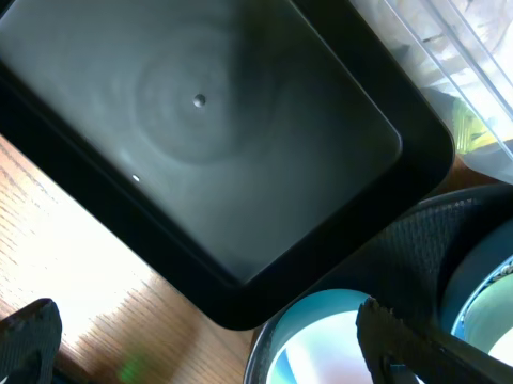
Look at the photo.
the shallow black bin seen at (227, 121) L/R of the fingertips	right
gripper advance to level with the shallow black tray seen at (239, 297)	13.2 cm
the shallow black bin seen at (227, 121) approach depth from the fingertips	16.3 cm
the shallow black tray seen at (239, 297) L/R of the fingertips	right
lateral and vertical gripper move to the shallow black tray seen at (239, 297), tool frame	2.3 cm right, then 11.6 cm down
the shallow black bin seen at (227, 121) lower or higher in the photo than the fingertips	higher
